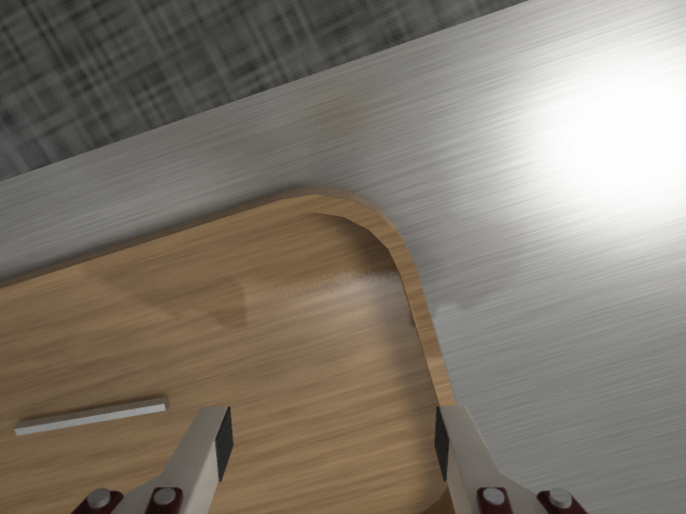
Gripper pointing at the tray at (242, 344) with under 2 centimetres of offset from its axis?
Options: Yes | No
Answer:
No
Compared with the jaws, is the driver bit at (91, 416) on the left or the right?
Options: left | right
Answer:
left
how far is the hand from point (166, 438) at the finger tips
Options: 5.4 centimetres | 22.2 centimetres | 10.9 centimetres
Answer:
10.9 centimetres
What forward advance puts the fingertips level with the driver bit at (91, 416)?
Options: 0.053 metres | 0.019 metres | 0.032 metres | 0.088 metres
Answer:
0.053 metres
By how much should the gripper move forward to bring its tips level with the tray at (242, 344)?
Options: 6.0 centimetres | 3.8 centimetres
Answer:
6.0 centimetres
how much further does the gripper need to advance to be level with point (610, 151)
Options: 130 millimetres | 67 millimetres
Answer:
67 millimetres
